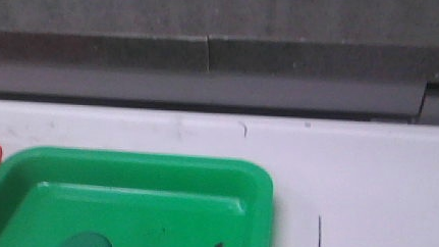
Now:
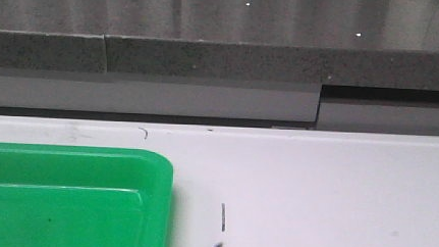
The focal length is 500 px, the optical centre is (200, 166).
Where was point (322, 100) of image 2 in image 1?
[426, 95]
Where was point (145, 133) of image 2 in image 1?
[244, 129]
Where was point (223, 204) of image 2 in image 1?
[320, 216]
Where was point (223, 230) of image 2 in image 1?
[319, 246]
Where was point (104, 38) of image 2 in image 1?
[207, 40]
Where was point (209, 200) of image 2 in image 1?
[306, 210]
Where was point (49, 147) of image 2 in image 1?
[160, 156]
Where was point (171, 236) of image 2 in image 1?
out of view
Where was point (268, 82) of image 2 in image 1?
[370, 78]
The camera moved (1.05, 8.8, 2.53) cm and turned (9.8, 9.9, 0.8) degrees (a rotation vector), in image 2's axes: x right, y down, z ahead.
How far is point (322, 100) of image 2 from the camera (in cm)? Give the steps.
Match in image 1: (426, 95)
Lens distortion: small
With the camera's turn undone = (426, 95) rotated by (-9.8, -9.9, -0.8) degrees = (326, 180)
Parallax in y = 180 - 100 = 80 px
Pixels from centre = 180 - 166 = 14 px
Depth = (focal length * move down - pixels from centre * move ahead) / parallax = (500 * 8.8 - 14 * 2.53) / 80 = (4400 - 35.42) / 80 = 4364.58 / 80 = 54.6 cm
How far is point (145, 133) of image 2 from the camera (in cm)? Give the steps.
Match in image 1: (244, 129)
Lens distortion: small
With the camera's turn undone = (244, 129) rotated by (-9.8, -9.9, -0.8) degrees = (157, 215)
Parallax in y = 215 - 133 = 82 px
Pixels from centre = 215 - 166 = 49 px
Depth = (focal length * move down - pixels from centre * move ahead) / parallax = (500 * 8.8 - 49 * 2.53) / 82 = (4400 - 123.97) / 82 = 4276.03 / 82 = 52.1 cm
